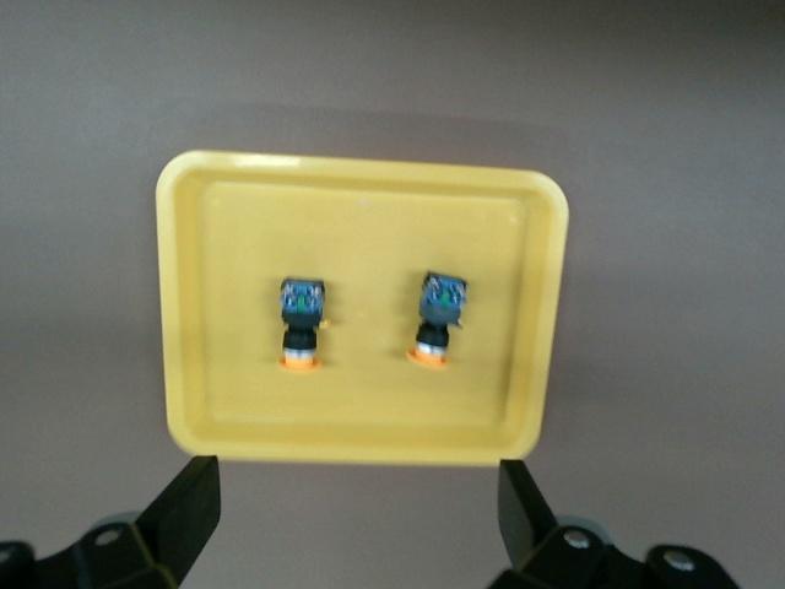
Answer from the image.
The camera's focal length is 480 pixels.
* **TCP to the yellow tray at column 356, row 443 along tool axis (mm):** 263
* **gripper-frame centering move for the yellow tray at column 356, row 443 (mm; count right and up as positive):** (-23, -107)
